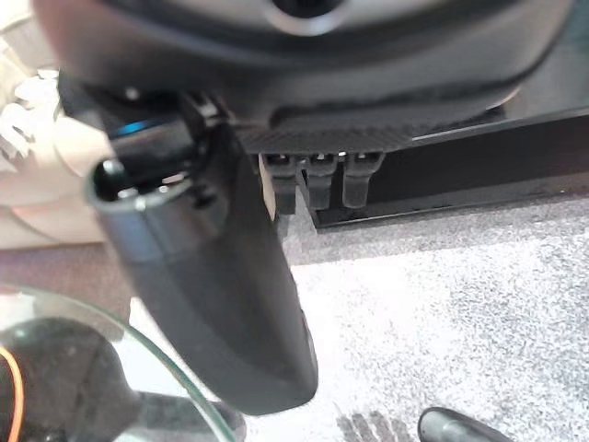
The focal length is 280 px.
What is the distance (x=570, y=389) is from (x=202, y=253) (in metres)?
0.543

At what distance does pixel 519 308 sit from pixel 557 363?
0.275 feet

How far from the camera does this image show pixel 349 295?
53.3cm

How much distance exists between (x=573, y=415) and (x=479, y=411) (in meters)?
0.114

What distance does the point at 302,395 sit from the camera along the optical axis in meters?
0.099

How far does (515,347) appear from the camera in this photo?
413 millimetres

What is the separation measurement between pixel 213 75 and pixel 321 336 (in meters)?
0.515

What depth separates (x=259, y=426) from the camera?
46.4 cm

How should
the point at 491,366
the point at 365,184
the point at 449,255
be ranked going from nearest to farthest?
1. the point at 365,184
2. the point at 491,366
3. the point at 449,255

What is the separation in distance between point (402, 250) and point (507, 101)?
0.932 feet

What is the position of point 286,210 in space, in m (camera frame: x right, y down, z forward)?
(-0.004, -0.010, 0.146)

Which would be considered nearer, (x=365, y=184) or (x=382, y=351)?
(x=365, y=184)

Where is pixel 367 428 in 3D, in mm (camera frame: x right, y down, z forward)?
(112, 298, 418)

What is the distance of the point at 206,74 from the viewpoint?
49mm

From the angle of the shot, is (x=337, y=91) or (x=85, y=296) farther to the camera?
(x=85, y=296)

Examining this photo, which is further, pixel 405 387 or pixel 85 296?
pixel 85 296

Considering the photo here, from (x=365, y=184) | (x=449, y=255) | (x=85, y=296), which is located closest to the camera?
(x=365, y=184)

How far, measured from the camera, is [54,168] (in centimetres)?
48.2

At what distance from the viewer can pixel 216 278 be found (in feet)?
0.221

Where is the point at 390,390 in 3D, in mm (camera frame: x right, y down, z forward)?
(151, 251, 433)

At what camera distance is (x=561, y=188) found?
488 mm

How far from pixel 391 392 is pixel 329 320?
0.148 meters

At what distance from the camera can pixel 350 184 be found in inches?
5.18
